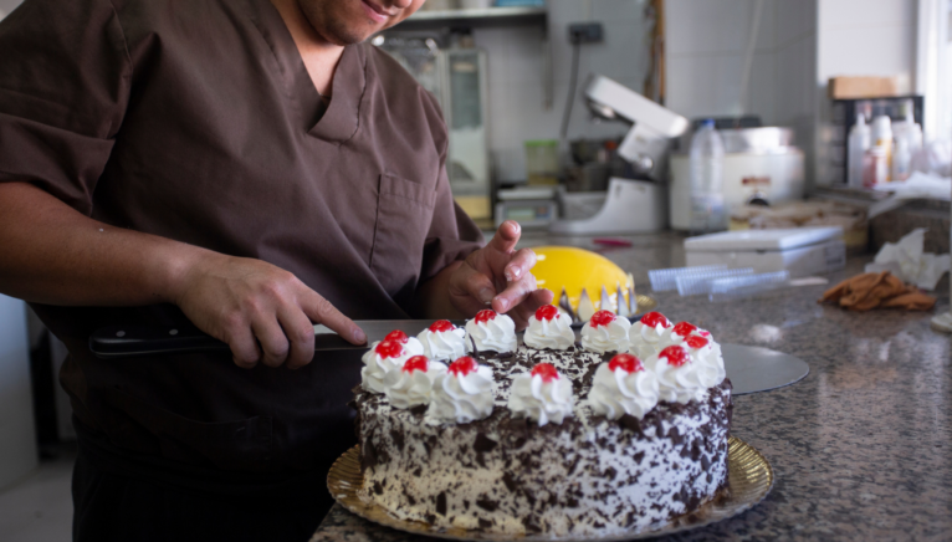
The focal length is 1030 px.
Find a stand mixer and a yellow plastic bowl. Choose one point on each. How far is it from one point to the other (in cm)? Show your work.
Stand mixer: at (639, 153), depth ≈ 244.8 cm
Yellow plastic bowl: at (581, 276), depth ≈ 146.5 cm
Offset in the image plane ≈ 37.2 cm
Depth offset = 244.8 - 146.5 = 98.3 cm
Total distance = √(offset in the image plane² + depth offset²) = √(37.2² + 98.3²) = 105.1 cm
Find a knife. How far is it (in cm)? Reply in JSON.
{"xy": [205, 342], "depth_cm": 97.4}
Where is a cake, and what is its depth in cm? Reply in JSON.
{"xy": [544, 425], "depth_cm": 83.2}
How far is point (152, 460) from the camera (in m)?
1.071
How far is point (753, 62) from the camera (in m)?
2.682
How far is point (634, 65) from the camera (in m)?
3.233
